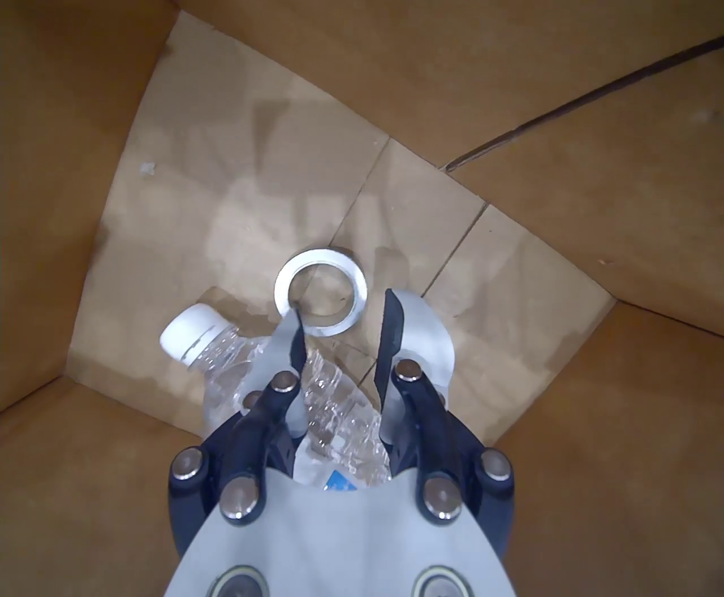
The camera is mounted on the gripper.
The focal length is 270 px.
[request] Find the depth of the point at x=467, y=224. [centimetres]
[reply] Its depth is about 16.1 cm.
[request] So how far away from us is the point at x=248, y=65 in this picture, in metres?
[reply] 0.131 m.
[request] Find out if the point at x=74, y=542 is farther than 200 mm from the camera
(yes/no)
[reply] no
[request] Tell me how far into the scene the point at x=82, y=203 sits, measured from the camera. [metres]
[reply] Roughly 0.137 m from the viewpoint.
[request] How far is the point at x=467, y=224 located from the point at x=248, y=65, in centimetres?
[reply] roughly 14.5 cm
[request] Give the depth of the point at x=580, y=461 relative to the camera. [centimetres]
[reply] I'd say 14.3 cm.
